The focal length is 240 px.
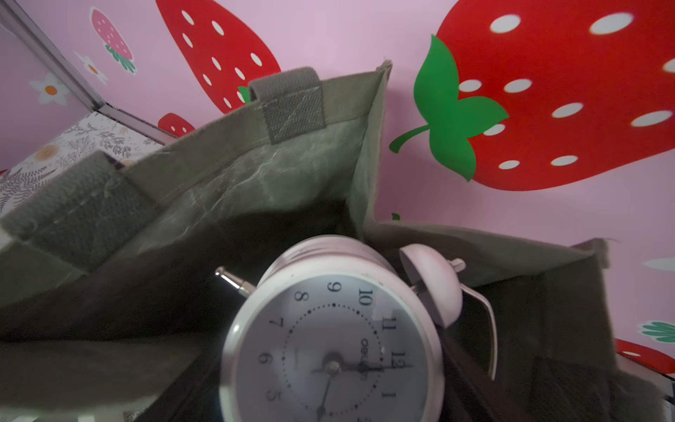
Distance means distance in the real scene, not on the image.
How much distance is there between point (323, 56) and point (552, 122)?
19.7 centimetres

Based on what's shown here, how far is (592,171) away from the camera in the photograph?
189mm

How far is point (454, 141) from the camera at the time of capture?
22.6cm

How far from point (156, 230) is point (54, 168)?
0.586 metres

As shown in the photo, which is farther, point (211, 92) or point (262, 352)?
point (211, 92)

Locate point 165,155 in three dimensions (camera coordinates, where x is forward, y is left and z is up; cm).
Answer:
(10.3, 7.3, 2.1)

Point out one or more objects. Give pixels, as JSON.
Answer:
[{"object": "white twin-bell alarm clock", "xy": [328, 347]}]

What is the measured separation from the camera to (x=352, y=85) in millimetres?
141

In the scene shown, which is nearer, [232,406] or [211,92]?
[232,406]

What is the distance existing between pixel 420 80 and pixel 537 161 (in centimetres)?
12.1

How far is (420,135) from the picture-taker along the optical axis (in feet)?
0.786

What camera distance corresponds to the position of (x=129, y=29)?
0.338 metres

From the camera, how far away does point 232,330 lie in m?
0.067

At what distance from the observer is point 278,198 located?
0.572 feet

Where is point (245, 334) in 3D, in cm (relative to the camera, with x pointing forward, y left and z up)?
(6.7, 2.5, -3.4)

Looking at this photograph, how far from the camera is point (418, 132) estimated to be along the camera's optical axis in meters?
0.238

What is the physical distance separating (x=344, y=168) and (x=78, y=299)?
0.517 ft

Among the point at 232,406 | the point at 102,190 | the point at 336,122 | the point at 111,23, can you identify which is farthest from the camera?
the point at 111,23
